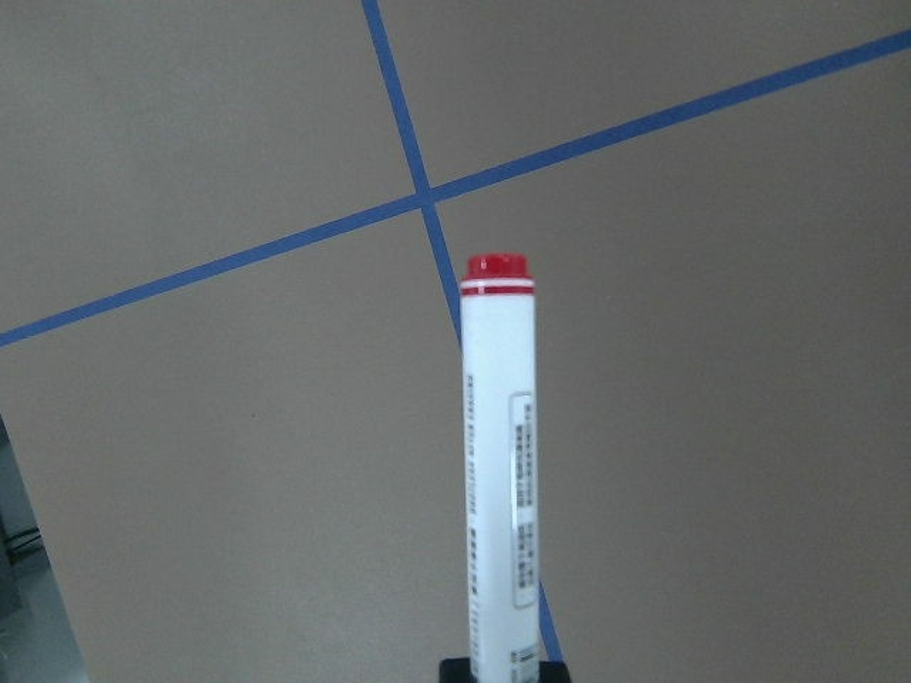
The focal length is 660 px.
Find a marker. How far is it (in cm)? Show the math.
Position in the image: (498, 288)
Edge pixels: (466, 469), (536, 467)
Span in the image = sqrt((536 - 466)^2 + (469 - 467)^2) = 70 px
Actual span ≈ 1.3 cm
Depth = focal length * actual span / span in the image = 660 * 1.3 / 70 = 12.3 cm
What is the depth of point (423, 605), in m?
0.48
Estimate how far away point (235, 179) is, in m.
0.47
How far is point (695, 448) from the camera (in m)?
0.43
